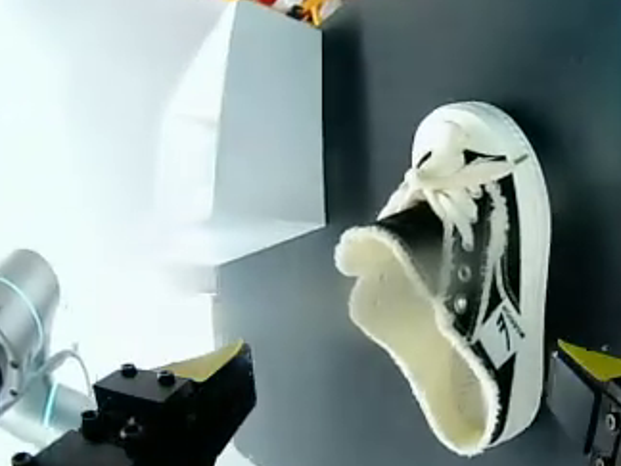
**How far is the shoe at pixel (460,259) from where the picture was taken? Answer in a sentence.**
From where the picture was taken, the shoe at pixel (460,259) is about 21.5 cm away.

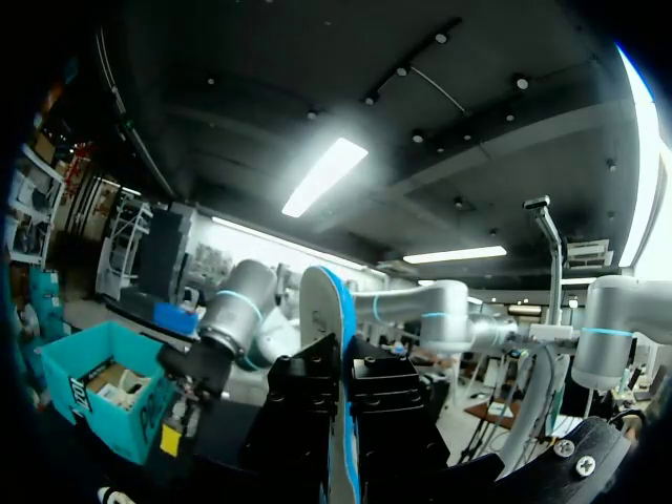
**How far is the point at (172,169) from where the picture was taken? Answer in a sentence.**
From where the picture was taken, the point at (172,169) is about 329.2 cm away.

